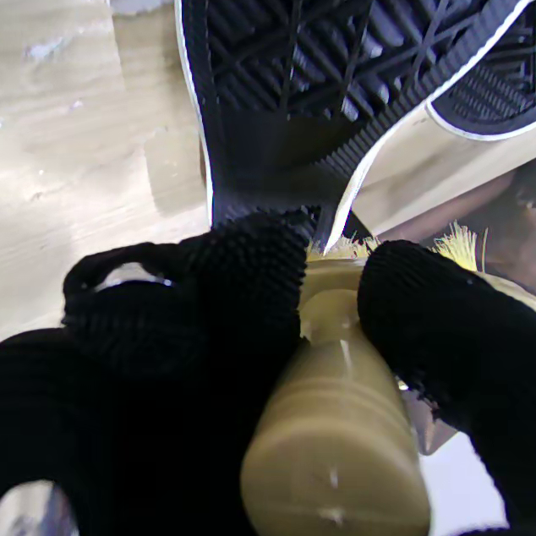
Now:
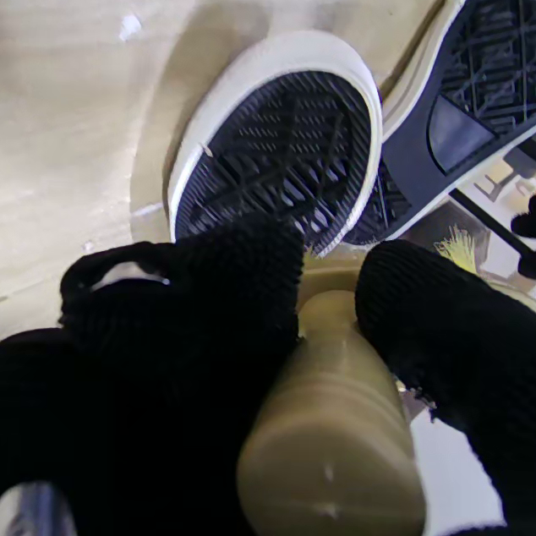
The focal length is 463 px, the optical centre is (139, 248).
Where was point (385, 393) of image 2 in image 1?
on the gripper
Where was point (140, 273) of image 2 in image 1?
on the gripper
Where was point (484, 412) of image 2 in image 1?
on the gripper
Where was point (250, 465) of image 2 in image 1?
on the gripper
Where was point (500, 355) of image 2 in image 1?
on the gripper
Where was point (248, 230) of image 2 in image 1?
on the gripper
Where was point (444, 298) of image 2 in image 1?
on the gripper
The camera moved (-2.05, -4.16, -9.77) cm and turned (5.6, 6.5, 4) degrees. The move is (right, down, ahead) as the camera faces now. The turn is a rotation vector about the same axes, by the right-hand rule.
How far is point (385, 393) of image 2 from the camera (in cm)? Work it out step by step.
Same point in image 1: it moves with the camera, so can't triangulate
Depth by eye ≈ 6.7 cm
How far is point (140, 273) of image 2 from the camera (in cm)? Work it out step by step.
Same point in image 1: it moves with the camera, so can't triangulate
Depth by eye ≈ 7.0 cm
